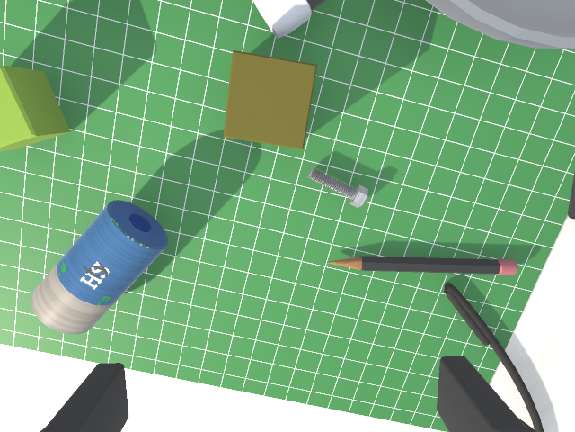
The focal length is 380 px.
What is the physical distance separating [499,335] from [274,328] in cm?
13.0

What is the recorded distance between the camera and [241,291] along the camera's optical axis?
0.694ft

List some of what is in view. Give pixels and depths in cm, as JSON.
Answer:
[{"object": "battery", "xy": [99, 268], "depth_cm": 17.2}, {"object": "cube", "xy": [269, 100], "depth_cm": 15.3}, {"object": "bolt", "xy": [340, 187], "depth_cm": 18.9}, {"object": "pencil", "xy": [430, 265], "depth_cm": 20.0}]

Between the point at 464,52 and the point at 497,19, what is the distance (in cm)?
6.8

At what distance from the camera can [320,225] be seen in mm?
202

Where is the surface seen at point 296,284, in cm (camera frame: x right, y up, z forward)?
(0.5, -3.8, 21.1)

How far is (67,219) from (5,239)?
36mm

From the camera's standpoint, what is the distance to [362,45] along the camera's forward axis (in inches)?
7.02

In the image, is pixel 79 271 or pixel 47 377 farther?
pixel 47 377

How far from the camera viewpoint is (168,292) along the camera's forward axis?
211 mm

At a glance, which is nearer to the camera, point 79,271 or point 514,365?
point 79,271

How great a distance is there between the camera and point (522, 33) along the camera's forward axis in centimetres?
11.8

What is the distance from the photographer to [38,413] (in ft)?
0.764

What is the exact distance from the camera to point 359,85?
183 mm

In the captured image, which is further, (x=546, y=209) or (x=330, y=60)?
(x=546, y=209)

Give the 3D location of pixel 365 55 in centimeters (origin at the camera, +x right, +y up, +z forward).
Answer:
(3.6, 7.5, 17.9)

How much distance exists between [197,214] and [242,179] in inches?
1.18

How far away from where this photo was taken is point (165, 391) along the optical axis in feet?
0.753
